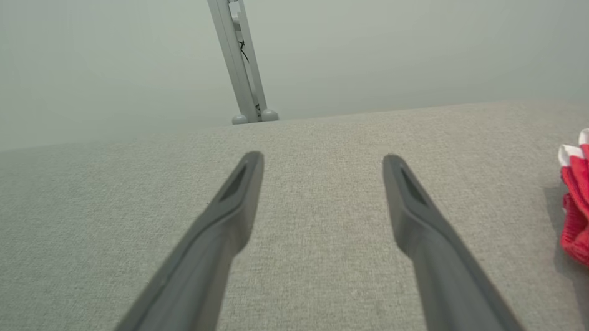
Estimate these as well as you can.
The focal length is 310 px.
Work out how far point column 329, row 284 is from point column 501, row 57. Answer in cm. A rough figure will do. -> 64 cm
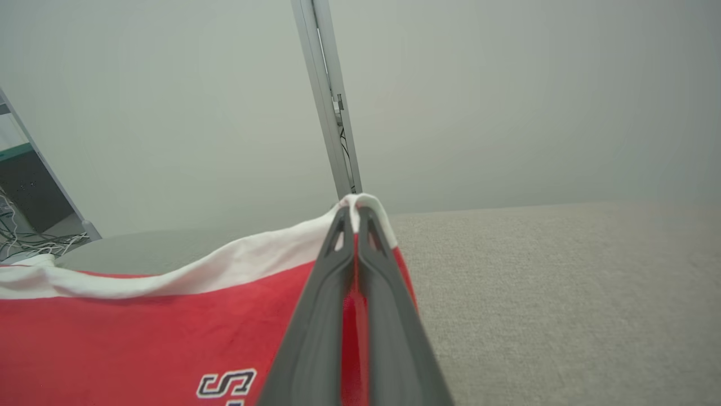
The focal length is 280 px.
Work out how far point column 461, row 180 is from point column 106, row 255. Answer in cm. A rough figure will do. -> 70 cm
